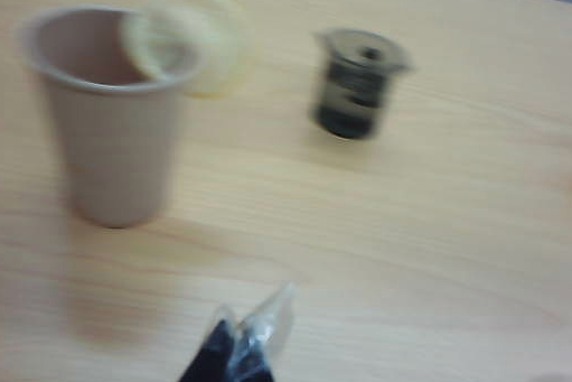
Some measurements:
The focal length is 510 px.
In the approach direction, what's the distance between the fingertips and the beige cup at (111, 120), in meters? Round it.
Close to 0.12 meters.
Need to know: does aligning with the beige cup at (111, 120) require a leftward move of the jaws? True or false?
True.
